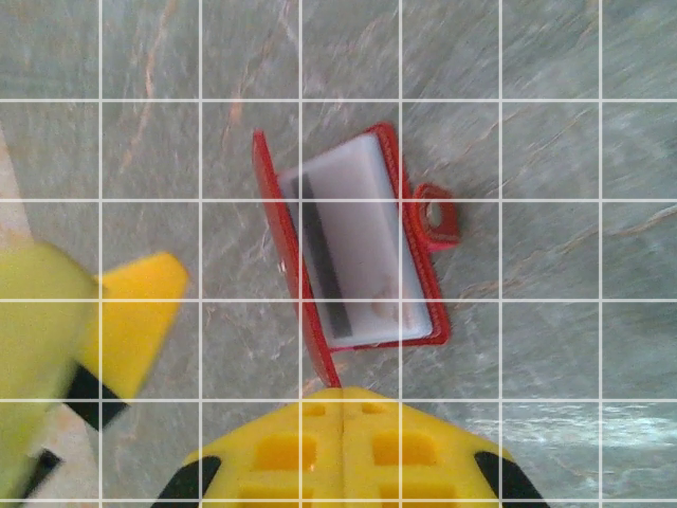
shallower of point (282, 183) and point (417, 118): point (417, 118)
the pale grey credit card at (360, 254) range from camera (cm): 19
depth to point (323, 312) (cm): 21
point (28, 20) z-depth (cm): 47
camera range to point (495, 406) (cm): 18
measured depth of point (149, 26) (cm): 30
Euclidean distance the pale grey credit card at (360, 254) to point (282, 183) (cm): 6
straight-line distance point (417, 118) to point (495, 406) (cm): 13
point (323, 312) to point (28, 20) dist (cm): 52
